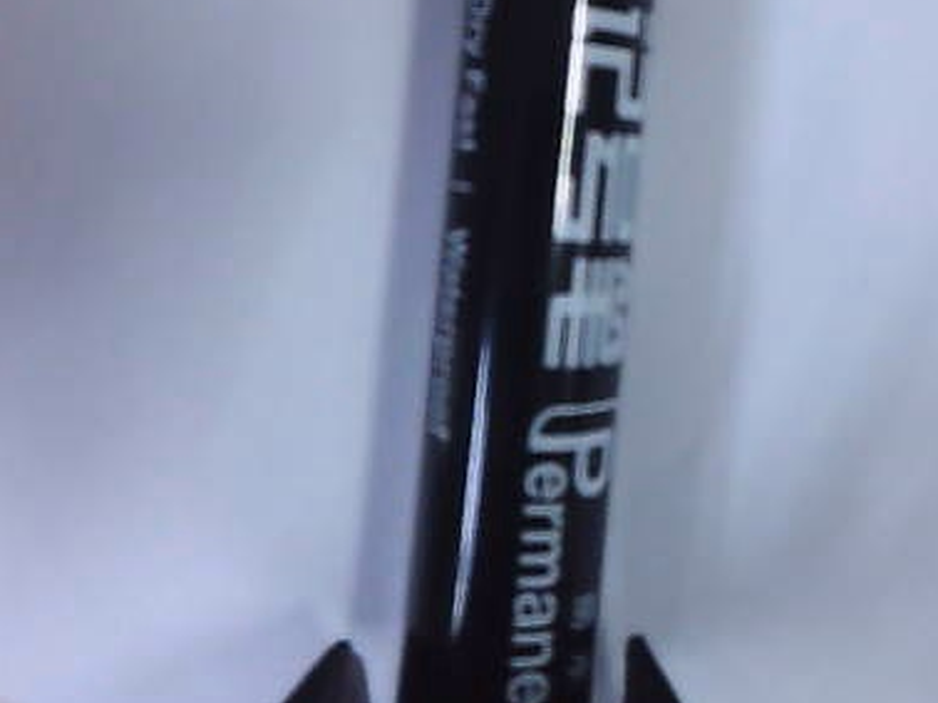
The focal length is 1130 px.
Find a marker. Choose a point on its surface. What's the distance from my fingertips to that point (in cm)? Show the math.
Where the fingertips would meet: pixel (499, 654), depth ≈ 9.6 cm
Marker: pixel (532, 281), depth ≈ 9.1 cm
Forward = object depth − fingertip depth = 9.1 − 9.6 = -0.5 cm
Right of the fingertips ≈ 0.3 cm
Down from the fingertips ≈ -3.2 cm
Total distance = √(forward² + right² + down²) = √((-0.5)² + 0.3² + (-3.2)²) = 3.3 cm
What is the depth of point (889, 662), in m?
0.106
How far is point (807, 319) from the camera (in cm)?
10.5
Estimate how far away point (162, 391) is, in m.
0.111
